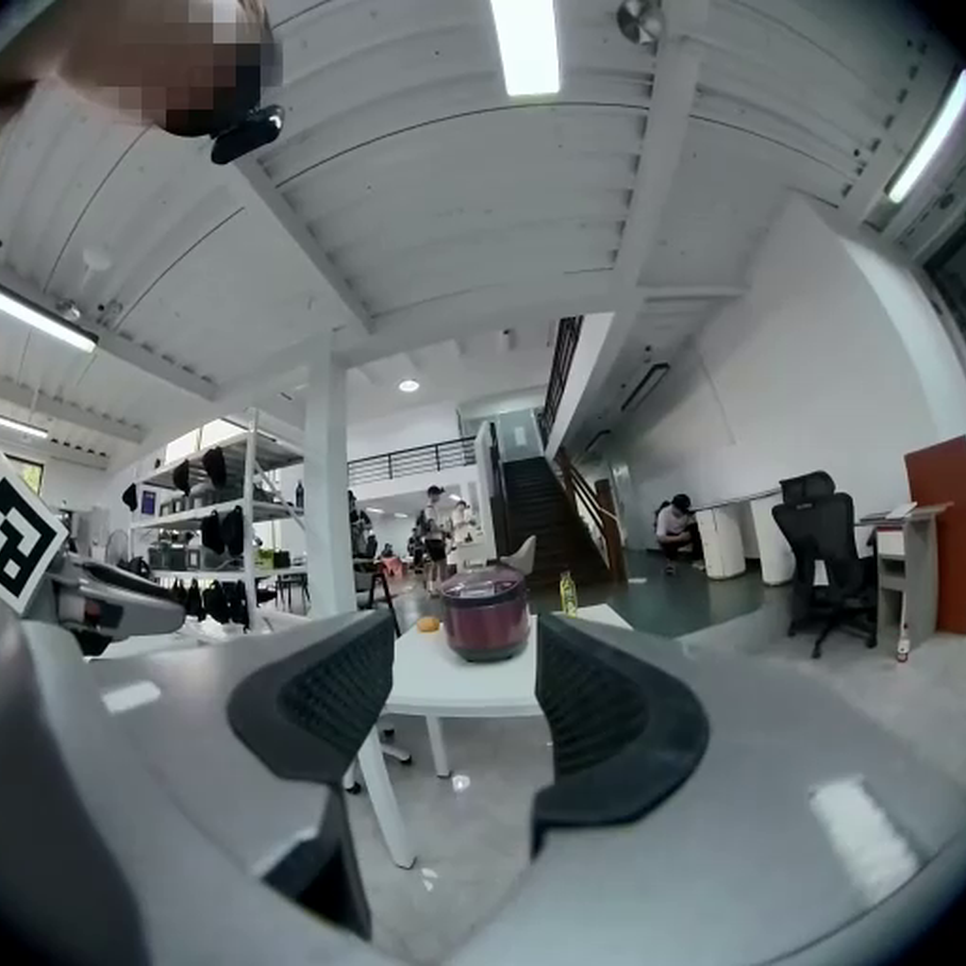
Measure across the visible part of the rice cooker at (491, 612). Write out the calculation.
True size ≈ 21.8 cm
Edge pixels: (444, 619), (527, 608)
Size in pixels = √((527 - 444)² + (619 - 608)²) = 84 px
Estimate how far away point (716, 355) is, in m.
2.210
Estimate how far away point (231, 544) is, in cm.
127.9
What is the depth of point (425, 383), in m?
7.579
